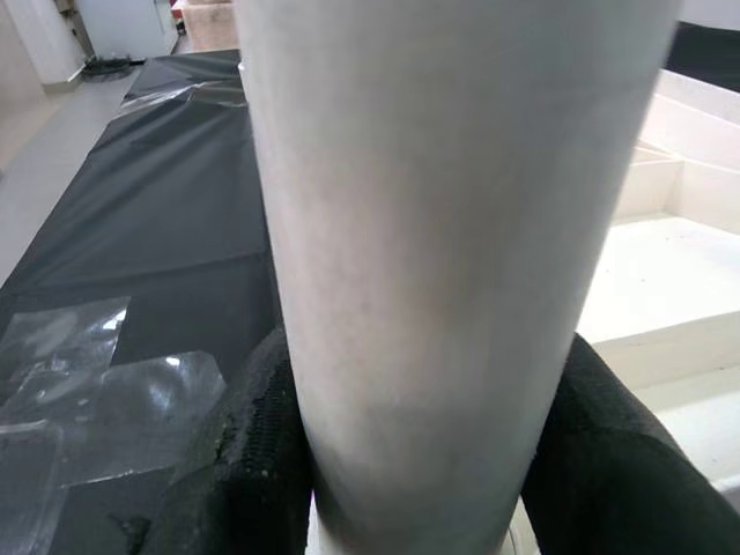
Is the spot at pixel 220,347 in excess of 10 centimetres from the lens? Answer yes or no. Answer: Yes
Camera distance of the spot at pixel 141,397? Reply in plain English. Answer: The spot at pixel 141,397 sits about 21.9 centimetres away.
For this photo, is the spot at pixel 137,392 or the spot at pixel 489,468 closer to the camera? Reply in plain English. Answer: The spot at pixel 489,468, I think.
How far is the spot at pixel 545,52 from where the picture was taken? Reply in plain English. Answer: Around 4.1 centimetres.
Next, the distance between the spot at pixel 489,468 and the spot at pixel 137,392. Reply in plain English. Answer: Roughly 20.7 centimetres in a straight line.
Find the real distance, not the image one, between the spot at pixel 545,52 and the spot at pixel 663,231. Reply in plain English. Answer: Close to 31.6 centimetres.
Where along the depth axis is the spot at pixel 525,143, counting from the camera? Reply in plain English. Answer: 4.6 centimetres, roughly.
